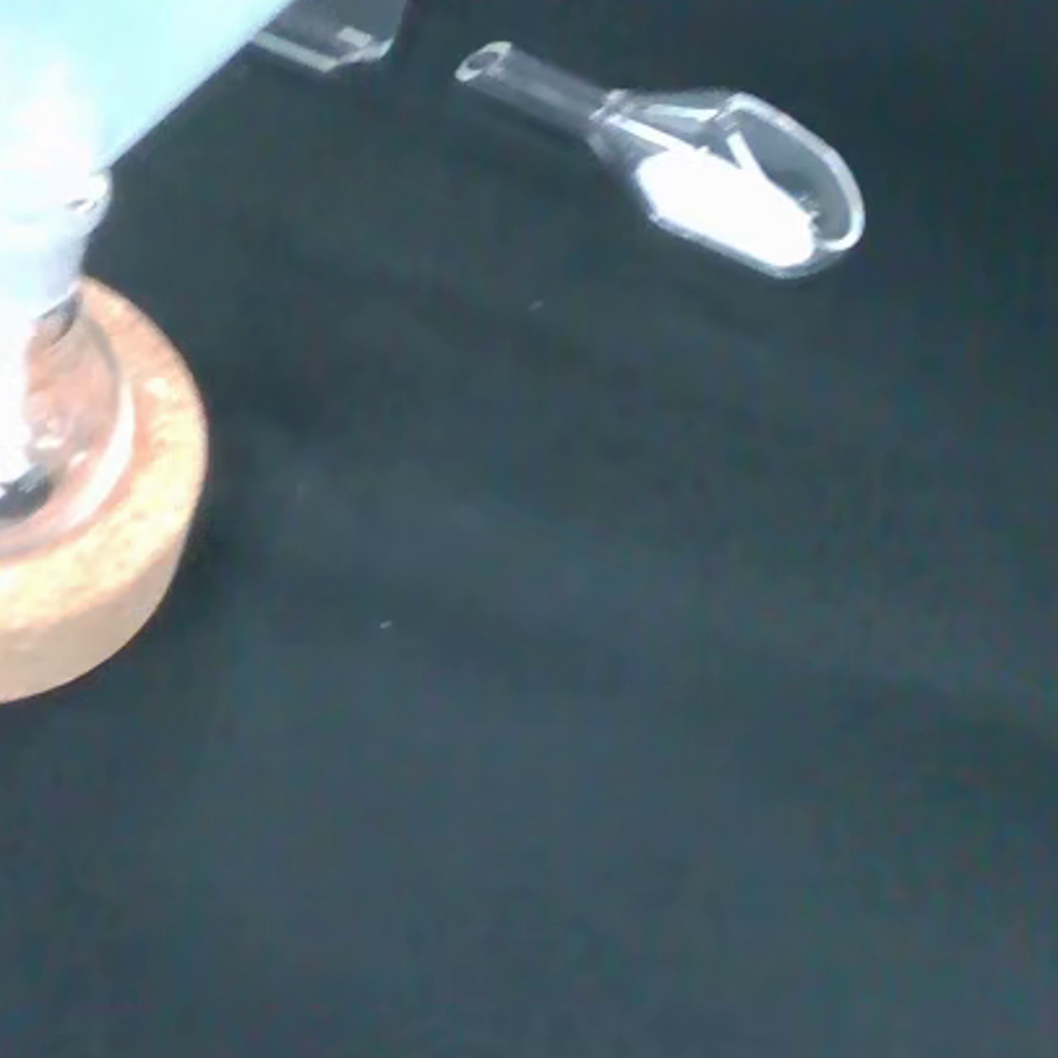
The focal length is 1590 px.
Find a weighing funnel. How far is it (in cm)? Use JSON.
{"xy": [712, 168], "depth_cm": 40.2}
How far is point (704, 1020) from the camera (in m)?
0.29
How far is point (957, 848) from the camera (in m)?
0.33
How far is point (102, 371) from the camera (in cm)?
27.4
